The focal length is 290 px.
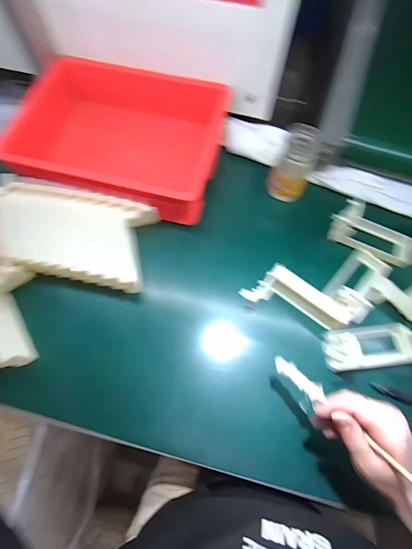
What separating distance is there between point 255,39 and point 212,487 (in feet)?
2.249

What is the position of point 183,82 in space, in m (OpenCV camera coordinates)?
(-0.044, -0.367, 0.554)

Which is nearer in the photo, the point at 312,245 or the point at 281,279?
the point at 281,279

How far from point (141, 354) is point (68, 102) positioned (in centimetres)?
48.2

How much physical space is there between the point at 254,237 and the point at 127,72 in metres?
0.396

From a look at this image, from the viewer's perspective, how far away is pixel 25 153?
18.86 inches

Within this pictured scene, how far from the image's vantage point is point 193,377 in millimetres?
566

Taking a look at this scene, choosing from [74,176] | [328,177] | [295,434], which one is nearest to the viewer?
[295,434]

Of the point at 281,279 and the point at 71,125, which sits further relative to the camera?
the point at 71,125

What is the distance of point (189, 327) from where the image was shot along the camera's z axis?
0.586m

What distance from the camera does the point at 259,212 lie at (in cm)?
57.2

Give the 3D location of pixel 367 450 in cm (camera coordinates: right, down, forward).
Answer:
(15.7, 17.2, 28.4)

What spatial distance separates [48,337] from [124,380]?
0.503 feet

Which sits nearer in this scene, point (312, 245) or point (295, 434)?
point (295, 434)

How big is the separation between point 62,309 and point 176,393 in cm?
26.0

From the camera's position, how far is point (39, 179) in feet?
1.628

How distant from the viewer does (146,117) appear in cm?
54.7

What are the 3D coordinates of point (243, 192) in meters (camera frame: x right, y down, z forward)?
(0.074, -0.162, 0.574)

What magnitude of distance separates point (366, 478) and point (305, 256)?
35.1cm

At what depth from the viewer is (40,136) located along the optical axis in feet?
1.637

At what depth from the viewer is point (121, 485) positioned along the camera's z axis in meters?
0.955

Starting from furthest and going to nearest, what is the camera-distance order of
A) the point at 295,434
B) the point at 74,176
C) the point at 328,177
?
the point at 328,177, the point at 74,176, the point at 295,434

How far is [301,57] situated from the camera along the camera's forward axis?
74.19 inches
